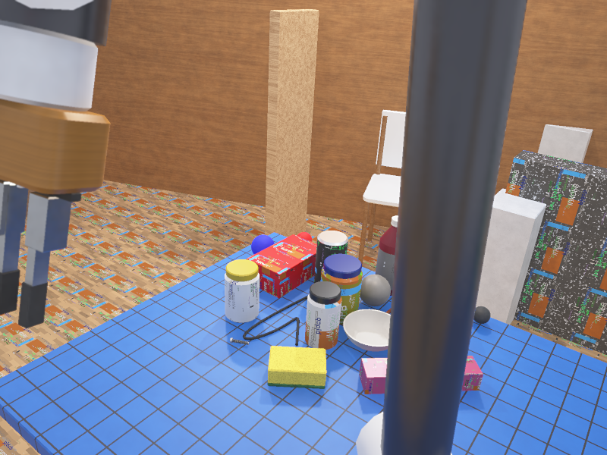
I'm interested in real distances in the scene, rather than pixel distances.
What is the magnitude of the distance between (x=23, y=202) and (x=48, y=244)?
0.048 meters

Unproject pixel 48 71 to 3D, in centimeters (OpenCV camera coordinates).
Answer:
(-15.9, -9.8, 32.1)

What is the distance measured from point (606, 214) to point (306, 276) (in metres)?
1.696

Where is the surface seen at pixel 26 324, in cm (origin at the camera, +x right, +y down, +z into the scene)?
(-20.1, 7.0, 37.2)

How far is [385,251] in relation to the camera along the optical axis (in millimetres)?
1077

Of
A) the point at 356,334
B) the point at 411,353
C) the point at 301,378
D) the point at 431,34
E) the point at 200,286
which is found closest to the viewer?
the point at 431,34

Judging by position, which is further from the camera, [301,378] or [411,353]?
[301,378]

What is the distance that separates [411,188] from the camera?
0.417 m

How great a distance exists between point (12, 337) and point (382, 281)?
1.973m

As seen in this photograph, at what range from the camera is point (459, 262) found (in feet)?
1.396

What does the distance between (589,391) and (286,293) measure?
0.588 meters

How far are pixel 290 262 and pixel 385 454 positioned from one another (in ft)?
1.874

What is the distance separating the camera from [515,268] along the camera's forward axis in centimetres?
232.7

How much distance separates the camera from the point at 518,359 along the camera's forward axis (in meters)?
0.947

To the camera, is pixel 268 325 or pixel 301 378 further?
pixel 268 325

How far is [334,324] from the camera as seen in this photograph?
0.915 m

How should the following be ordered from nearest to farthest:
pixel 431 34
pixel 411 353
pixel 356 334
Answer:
pixel 431 34 → pixel 411 353 → pixel 356 334

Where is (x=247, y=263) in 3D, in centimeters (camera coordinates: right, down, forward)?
(-10.7, 6.9, 98.8)

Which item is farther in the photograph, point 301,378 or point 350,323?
point 350,323

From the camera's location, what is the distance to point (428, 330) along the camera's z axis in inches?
18.11

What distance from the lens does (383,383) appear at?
0.840 m

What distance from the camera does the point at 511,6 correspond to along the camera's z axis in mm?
338

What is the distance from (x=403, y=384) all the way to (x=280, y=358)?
39.1cm
